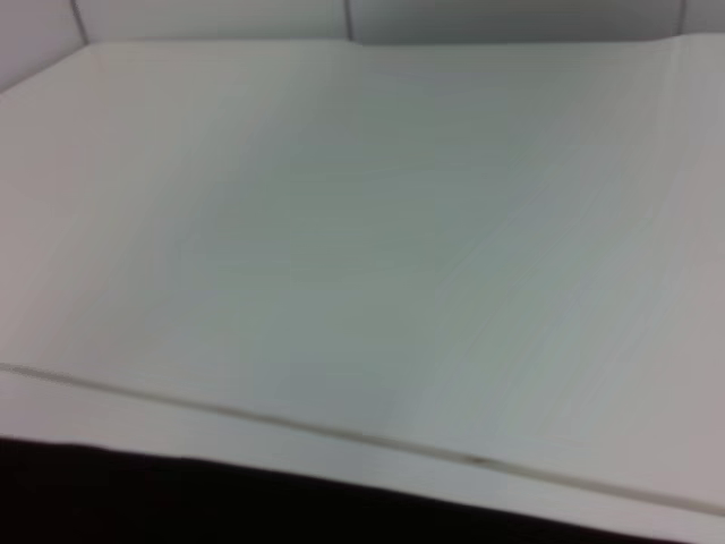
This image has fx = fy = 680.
**Range to the table at pixel (363, 227) in mm? Tell me briefly.**
It's 514 mm away.

**Does the surface at (104, 340) or the surface at (36, 476) sit farther from the camera? Tell me briefly.**
The more distant is the surface at (104, 340).

**How far is the surface at (419, 402) from me, looking through this camera in mm? Tell me briefly.**
About 364 mm from the camera.

**camera to the surface at (611, 139) distance pls
[mm] Tell me briefly.**
Approximately 576 mm.

**Distance of the surface at (276, 207) from the lens in mm? Tell me briefly.**
Close to 552 mm.

**Depth check: which is nearer the camera, the surface at (684, 136) or the surface at (50, 382)? Tell me briefly.**
Closer: the surface at (50, 382)

